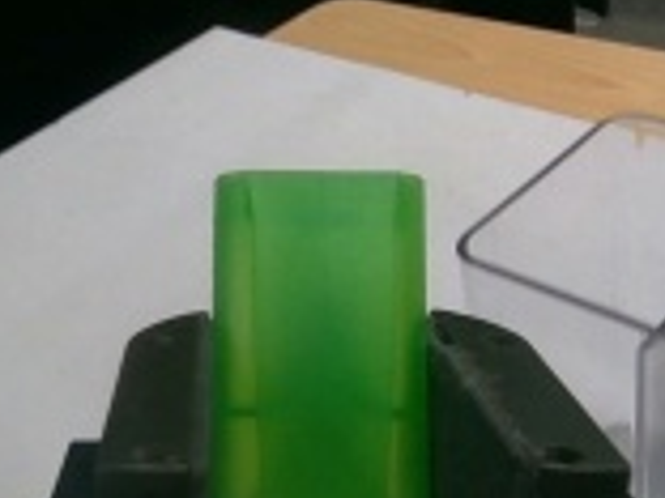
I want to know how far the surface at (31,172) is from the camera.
Around 475 millimeters.
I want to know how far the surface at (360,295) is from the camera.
Around 98 millimeters.
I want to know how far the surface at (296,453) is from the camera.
Around 94 millimeters.
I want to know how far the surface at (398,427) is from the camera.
Around 96 millimeters.
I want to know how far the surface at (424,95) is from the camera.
Around 460 millimeters.
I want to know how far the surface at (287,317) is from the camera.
Around 96 millimeters.
